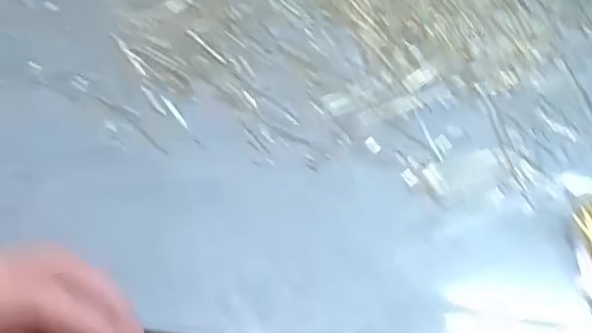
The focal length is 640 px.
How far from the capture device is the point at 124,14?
0.512m

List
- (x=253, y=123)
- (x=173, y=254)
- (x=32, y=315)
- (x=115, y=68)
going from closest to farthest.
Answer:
(x=32, y=315) → (x=173, y=254) → (x=253, y=123) → (x=115, y=68)

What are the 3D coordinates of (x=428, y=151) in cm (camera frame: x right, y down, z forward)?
(8.9, -1.0, 42.0)

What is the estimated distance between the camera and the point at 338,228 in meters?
0.384

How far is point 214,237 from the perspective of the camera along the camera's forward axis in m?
0.383

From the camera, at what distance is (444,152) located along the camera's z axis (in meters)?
0.422

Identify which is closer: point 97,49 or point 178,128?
point 178,128

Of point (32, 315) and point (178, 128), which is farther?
point (178, 128)

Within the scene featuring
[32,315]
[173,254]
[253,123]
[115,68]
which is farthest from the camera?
[115,68]

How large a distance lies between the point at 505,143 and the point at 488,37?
125 mm

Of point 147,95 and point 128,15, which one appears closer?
point 147,95

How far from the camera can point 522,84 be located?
468 mm

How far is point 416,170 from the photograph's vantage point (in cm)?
41.1

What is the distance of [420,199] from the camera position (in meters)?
0.397

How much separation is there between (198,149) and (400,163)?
131 mm

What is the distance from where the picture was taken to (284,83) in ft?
1.522

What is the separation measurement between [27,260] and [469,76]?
0.328 metres

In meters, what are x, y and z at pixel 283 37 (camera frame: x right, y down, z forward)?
(-0.010, -0.103, 0.507)

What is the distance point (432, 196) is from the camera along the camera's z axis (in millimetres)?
398

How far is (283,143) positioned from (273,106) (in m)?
0.036

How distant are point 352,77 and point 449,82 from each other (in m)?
0.073

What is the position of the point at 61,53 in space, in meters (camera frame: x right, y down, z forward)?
(-0.173, -0.086, 0.495)
